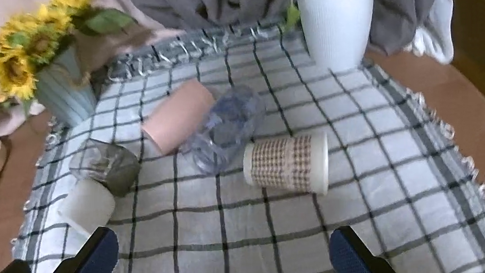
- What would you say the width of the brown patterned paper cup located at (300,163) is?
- approximately 56 mm
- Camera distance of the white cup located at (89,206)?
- approximately 313 mm
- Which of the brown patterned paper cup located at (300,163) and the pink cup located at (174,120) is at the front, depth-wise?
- the brown patterned paper cup
